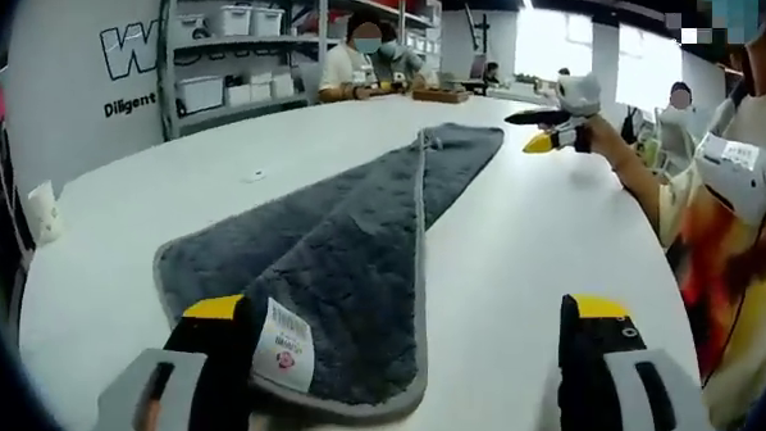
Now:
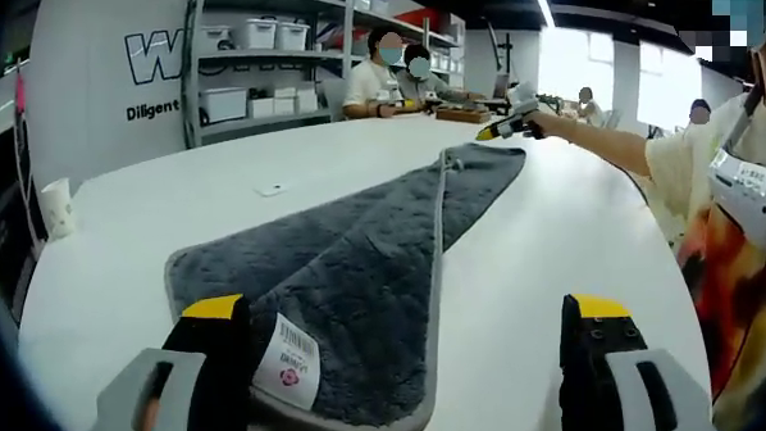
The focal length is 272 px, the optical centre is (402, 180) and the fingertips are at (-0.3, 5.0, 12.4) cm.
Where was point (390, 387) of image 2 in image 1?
[383, 364]
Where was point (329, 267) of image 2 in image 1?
[315, 249]
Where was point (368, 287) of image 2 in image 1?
[353, 267]
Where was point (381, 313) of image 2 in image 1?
[367, 292]
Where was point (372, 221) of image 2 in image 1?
[354, 202]
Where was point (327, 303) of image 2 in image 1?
[315, 284]
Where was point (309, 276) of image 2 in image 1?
[295, 259]
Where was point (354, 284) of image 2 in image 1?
[339, 264]
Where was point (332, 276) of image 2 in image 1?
[318, 257]
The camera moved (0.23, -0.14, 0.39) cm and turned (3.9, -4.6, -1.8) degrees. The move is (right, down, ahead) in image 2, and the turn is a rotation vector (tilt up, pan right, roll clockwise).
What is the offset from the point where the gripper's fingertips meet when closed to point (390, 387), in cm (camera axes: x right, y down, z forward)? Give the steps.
In image 1: (383, 364)
Lens distortion: too large to triangulate
Estimated depth: about 11.9 cm
Right of the camera: about -0.6 cm
Down from the camera: about 11.4 cm
Offset = (right, down, depth) - fingertips = (-0.6, 11.4, 11.9) - (-0.3, 5.0, 12.4) = (-0.3, 6.4, -0.5) cm
If I closed now, would that point be between the fingertips? no
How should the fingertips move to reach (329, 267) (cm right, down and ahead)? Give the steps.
In image 1: (315, 249)
Lens distortion: small
With the camera's turn undone = (315, 249) rotated by (-3.9, 4.6, 1.8) degrees = (335, 265)
Parallax in x = 335 - 329 = 6 px, too small to triangulate
Estimated depth: about 20.7 cm
Right of the camera: about -5.9 cm
Down from the camera: about 7.0 cm
Offset = (right, down, depth) - fingertips = (-5.9, 7.0, 20.7) - (-0.3, 5.0, 12.4) = (-5.6, 2.0, 8.3) cm
If I closed now, would that point be between the fingertips? no
